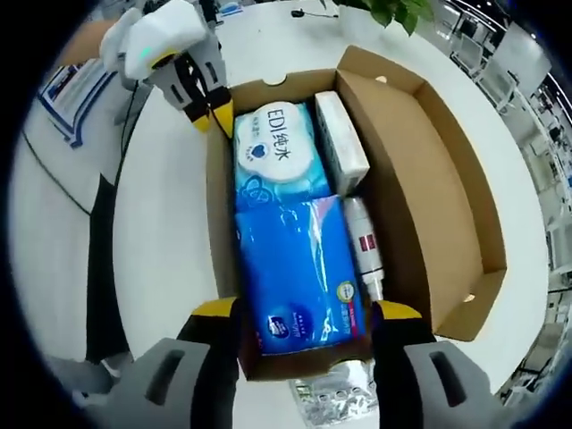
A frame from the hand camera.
Please give distance of the point at (314, 267) from the shoe box seen at (447, 191). (Unit: mm) A rough figure will do.
Answer:
roughly 169 millimeters
What's the depth of the point at (445, 323) in this frame? (Unit: mm) A rough figure will do.
Answer:
roughly 106 millimeters
Which is nearer to us in this shot, the white desk seen at (169, 241) or the shoe box seen at (447, 191)?
Answer:
the shoe box
Work out how far the point at (314, 267) is from the camera's viewpoint. (Unit: mm) A rough figure will do.
Answer:
roughly 149 millimeters
Of the point at (234, 285) and the point at (360, 171), which is a longer way from the camera?
Answer:
the point at (360, 171)
Range to the point at (283, 166)? (Unit: mm) A rough figure will do.
Answer:
roughly 171 millimeters
What's the 3D distance the white desk seen at (169, 241) to the point at (445, 323)? (Unit: mm) A rough figure will do.
Answer:
roughly 332 millimeters
Which is farther out, the point at (273, 272) or the point at (296, 130)?
Answer:
the point at (296, 130)
